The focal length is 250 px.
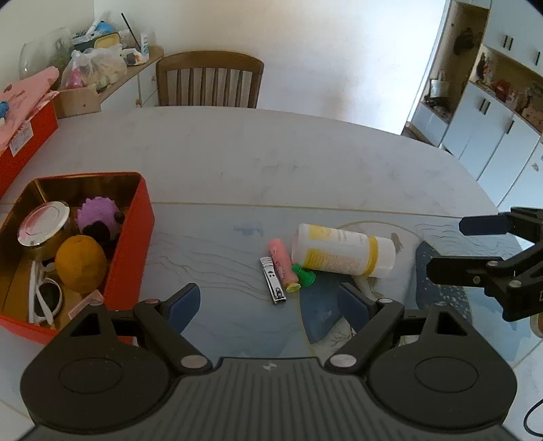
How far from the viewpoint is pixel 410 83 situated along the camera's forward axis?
3.391 feet

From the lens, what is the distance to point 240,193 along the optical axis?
1.095 feet

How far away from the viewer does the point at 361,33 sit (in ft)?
2.792

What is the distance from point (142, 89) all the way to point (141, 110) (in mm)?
383

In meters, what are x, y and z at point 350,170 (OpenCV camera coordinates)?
(0.138, -0.093, 0.407)

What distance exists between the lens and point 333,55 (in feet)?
3.096

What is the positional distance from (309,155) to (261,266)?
23.6 cm

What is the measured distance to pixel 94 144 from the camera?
0.379 meters

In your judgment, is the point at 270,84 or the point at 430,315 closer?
the point at 430,315

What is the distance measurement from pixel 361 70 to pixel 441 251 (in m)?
1.060

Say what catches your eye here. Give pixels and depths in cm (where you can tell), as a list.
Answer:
- bench (271, 159): 39.6 cm
- jar (42, 224)
- purple ball (96, 213): 21.4 cm
- nail clipper (274, 280): 24.7 cm
- chair (210, 59): 86.7 cm
- pink tube (283, 262): 25.3 cm

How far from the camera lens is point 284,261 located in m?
0.254

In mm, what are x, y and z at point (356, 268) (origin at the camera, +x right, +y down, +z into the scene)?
(89, 43, 245)

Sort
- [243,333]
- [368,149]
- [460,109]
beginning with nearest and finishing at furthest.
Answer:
[243,333]
[368,149]
[460,109]

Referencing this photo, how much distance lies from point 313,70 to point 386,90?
41.1cm

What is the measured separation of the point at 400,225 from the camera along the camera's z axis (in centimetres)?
33.8

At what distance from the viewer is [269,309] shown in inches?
9.13

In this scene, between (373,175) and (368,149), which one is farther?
(368,149)
